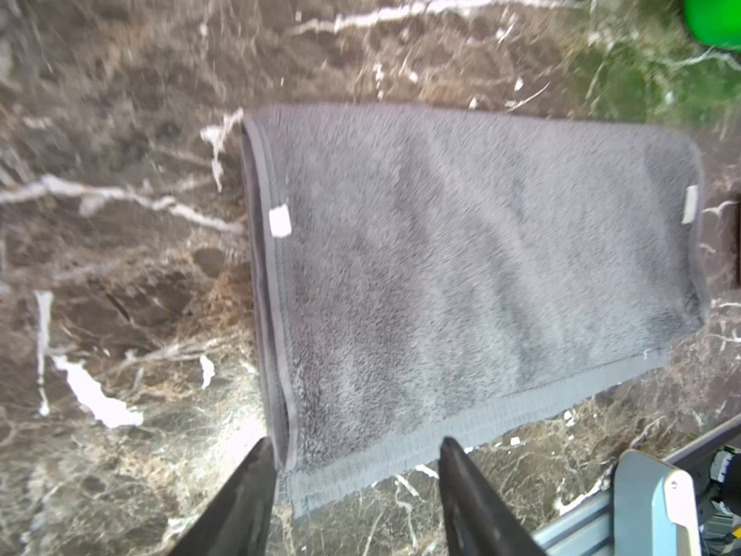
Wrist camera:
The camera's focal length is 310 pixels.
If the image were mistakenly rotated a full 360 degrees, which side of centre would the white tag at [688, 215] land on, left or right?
right
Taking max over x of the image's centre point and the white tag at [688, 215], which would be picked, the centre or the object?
the object
